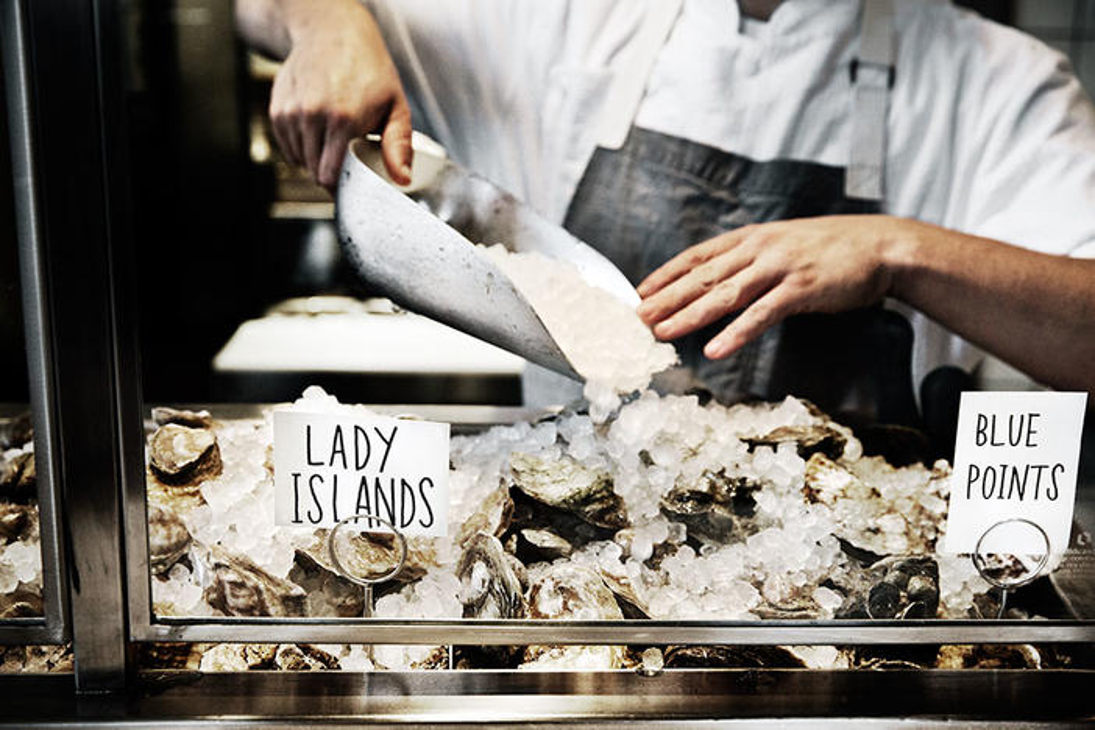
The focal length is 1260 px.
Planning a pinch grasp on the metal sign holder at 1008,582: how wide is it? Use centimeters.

About 5cm.

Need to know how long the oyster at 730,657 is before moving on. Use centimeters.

About 10cm.

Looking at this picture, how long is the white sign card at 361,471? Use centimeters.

About 12cm.

